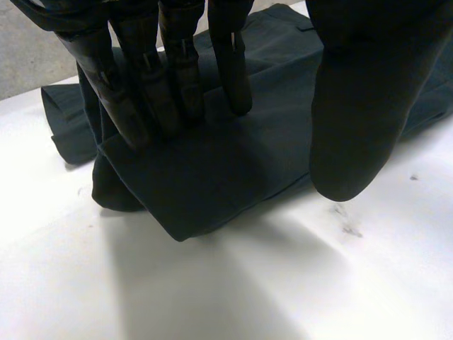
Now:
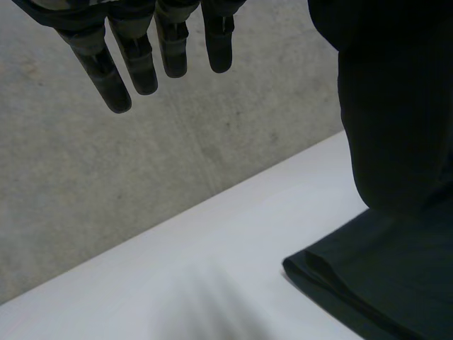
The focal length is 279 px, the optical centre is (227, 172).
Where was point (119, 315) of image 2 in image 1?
out of view
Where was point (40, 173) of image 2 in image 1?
out of view
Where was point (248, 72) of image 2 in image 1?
out of view
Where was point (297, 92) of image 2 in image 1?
out of view
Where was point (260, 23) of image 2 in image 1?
out of view
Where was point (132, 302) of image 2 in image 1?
out of view
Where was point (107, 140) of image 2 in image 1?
out of view
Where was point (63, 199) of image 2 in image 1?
out of view
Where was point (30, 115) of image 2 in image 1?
out of view
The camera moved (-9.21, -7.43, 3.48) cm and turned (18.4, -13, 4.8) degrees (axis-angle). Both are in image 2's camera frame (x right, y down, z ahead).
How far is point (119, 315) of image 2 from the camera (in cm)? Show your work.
Match in image 1: out of view, so can't triangulate
Estimated depth ~ 37.1 cm
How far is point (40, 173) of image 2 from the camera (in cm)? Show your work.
Match in image 1: out of view, so can't triangulate
Estimated depth ~ 57.2 cm
